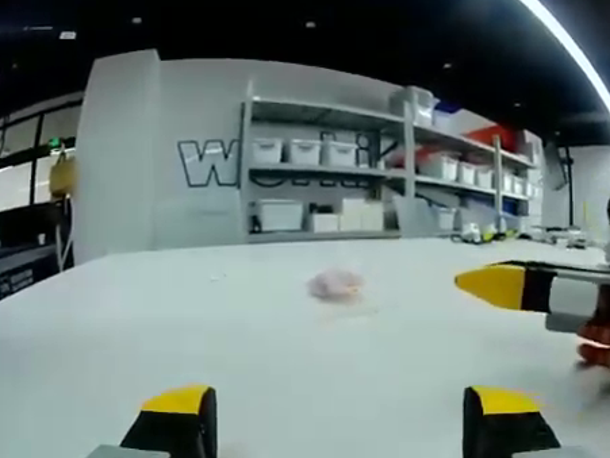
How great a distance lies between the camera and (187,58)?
8.093ft

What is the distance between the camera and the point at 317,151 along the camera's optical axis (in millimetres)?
2491

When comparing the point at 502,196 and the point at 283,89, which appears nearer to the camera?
the point at 283,89

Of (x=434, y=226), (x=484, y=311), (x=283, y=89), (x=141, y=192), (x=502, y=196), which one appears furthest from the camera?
(x=502, y=196)

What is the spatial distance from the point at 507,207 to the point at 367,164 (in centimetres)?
231.1

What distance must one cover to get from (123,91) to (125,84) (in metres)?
0.076

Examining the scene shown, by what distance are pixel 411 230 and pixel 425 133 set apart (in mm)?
1760

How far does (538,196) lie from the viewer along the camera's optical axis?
3.541 meters

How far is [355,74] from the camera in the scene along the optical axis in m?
3.204

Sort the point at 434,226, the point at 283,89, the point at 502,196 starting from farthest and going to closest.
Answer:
the point at 502,196 > the point at 283,89 > the point at 434,226

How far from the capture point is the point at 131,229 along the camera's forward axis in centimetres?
235.1

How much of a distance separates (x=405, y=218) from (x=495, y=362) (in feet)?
5.666

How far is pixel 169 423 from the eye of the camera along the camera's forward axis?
69 mm

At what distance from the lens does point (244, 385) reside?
6.82 inches

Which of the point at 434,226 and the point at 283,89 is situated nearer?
the point at 434,226

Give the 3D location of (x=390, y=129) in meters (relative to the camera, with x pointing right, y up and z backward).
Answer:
(0.917, 1.144, -2.982)

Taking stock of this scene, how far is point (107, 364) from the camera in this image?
183mm

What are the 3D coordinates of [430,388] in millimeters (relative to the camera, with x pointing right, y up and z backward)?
(83, -106, -156)

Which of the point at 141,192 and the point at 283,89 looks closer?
the point at 141,192

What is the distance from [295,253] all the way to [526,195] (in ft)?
13.691

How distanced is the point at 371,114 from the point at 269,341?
2707 millimetres

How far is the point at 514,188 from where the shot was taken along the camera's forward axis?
10.746 ft

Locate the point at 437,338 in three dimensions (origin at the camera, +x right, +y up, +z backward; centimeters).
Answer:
(12.4, -10.1, -23.4)
